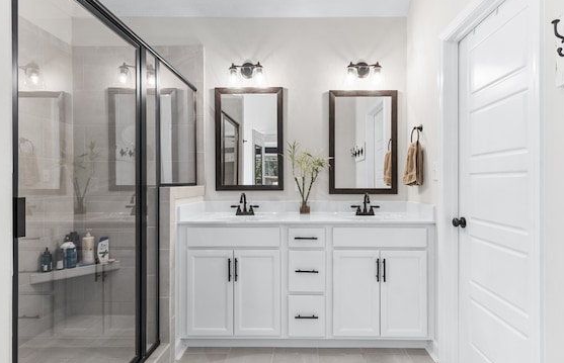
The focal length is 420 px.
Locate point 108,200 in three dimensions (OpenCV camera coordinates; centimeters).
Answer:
(-81, 9, 200)

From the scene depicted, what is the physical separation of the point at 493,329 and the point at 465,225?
59cm

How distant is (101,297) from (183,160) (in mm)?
1421

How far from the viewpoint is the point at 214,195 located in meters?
3.48

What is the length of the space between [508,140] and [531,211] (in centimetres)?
43

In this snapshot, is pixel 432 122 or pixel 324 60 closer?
pixel 432 122

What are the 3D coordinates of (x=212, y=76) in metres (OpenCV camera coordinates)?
(-0.57, -0.86, 3.49)

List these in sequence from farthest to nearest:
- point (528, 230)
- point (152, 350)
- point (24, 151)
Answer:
point (152, 350) > point (528, 230) > point (24, 151)

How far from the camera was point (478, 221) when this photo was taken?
2.27 metres

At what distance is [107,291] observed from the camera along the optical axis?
1.98 meters

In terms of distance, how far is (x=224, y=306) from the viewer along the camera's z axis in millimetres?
2832

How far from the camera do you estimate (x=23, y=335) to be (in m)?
1.40

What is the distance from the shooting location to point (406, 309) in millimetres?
2755

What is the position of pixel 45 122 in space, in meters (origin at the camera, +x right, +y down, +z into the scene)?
(-0.83, -0.21, 1.51)

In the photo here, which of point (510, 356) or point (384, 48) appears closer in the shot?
point (510, 356)

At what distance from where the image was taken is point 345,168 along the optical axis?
11.2ft

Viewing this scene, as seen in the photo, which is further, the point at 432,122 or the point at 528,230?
the point at 432,122

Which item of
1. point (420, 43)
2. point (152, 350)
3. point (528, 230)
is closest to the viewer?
point (528, 230)

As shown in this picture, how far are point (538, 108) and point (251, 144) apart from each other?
227 cm

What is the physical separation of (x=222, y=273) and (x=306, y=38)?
198cm

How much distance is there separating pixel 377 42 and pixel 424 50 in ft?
1.91

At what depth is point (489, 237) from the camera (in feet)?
6.97

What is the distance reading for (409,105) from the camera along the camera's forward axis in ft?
10.9
